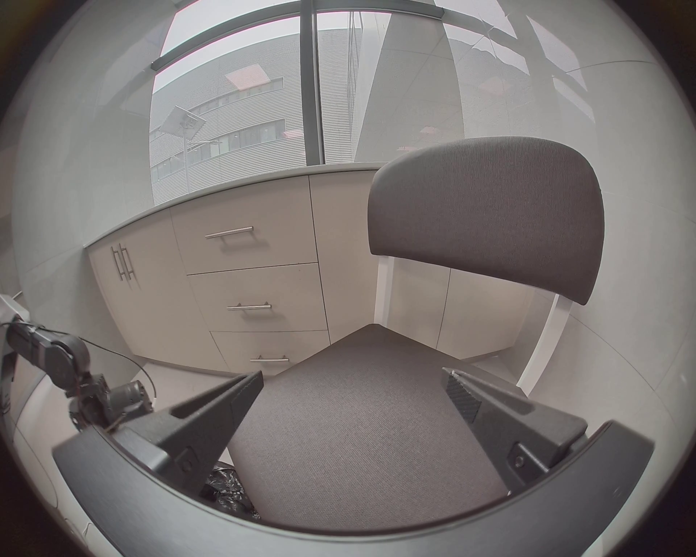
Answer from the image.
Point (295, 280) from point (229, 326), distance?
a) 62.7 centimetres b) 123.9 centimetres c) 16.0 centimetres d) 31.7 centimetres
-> d
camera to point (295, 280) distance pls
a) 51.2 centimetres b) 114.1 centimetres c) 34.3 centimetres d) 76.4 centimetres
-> a
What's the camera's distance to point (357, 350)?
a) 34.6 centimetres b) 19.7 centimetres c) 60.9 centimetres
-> a
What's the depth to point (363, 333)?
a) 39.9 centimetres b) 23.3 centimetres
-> a
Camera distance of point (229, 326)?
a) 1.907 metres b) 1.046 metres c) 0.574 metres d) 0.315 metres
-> c
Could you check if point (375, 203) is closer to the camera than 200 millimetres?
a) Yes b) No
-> b
